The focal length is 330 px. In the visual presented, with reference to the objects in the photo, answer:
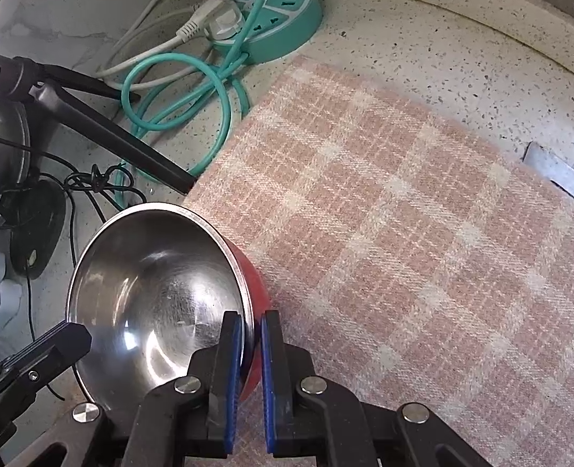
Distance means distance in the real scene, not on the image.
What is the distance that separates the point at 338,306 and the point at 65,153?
40.4 cm

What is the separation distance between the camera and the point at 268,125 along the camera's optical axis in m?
0.212

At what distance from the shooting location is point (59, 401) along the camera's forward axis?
26.9 cm

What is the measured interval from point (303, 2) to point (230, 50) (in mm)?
82

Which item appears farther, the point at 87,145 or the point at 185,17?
the point at 87,145

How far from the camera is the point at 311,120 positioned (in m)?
0.207

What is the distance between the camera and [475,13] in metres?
0.204

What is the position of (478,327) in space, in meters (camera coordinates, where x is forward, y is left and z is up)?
(0.147, -0.102, -0.048)

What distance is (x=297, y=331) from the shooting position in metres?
0.178

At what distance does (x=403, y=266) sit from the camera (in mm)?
168

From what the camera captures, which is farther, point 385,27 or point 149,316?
point 385,27

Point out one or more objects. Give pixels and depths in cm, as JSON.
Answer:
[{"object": "cloth", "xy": [435, 249], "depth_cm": 16.4}]

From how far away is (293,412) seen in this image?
0.073 meters

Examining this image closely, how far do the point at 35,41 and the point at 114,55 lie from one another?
9.7cm

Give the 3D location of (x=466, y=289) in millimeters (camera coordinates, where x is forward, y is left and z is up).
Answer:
(154, -96, -29)

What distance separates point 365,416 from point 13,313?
1.563ft

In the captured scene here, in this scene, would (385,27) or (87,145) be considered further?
(87,145)

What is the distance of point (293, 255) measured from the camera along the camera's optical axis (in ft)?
0.623
